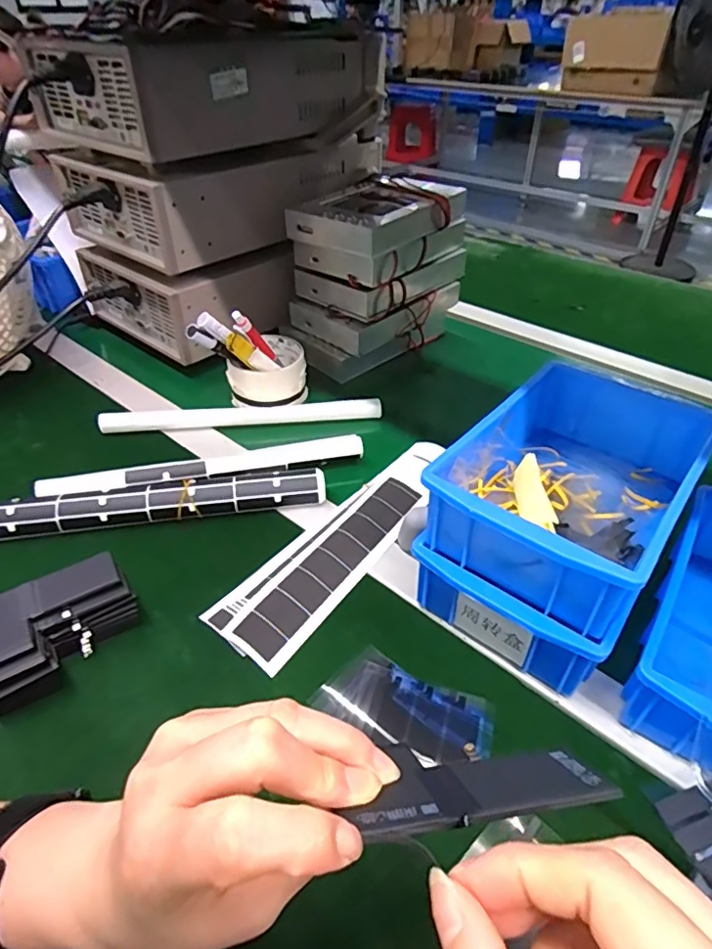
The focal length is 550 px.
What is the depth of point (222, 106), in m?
0.585
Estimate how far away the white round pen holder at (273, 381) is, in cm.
61.9
